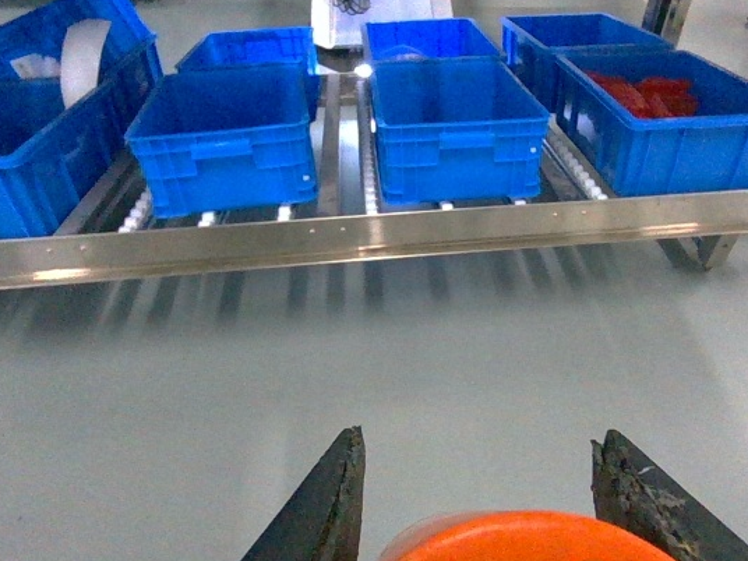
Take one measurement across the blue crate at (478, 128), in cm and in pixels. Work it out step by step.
Real size ≈ 31.4 cm
Opposite edges: (377, 133), (546, 125)
Size in the image = √((546 − 377)² + (133 − 125)²) = 169 px
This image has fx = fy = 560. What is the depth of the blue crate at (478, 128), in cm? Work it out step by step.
Depth = focal length × real size / size in the image = 560 × 31.4 / 169 = 104.0 cm
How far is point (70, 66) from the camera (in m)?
1.235
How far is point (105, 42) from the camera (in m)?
1.363
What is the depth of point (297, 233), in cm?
103.4
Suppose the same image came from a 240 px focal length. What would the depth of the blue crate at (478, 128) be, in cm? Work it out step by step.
Depth = focal length × real size / size in the image = 240 × 31.4 / 169 = 44.6 cm
